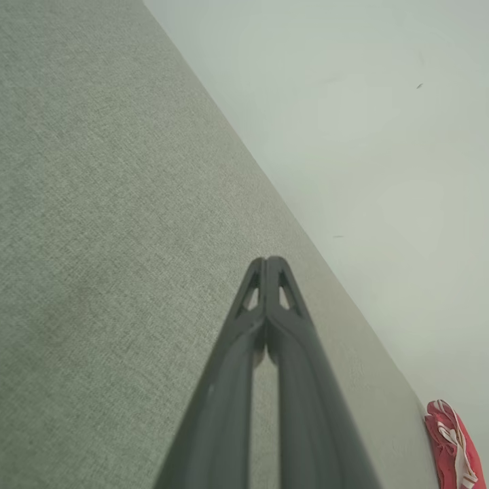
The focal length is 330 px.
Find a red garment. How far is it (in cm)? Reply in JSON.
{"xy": [459, 464], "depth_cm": 54.5}
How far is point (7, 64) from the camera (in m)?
0.189
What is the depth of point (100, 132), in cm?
23.1
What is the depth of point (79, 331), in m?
0.161
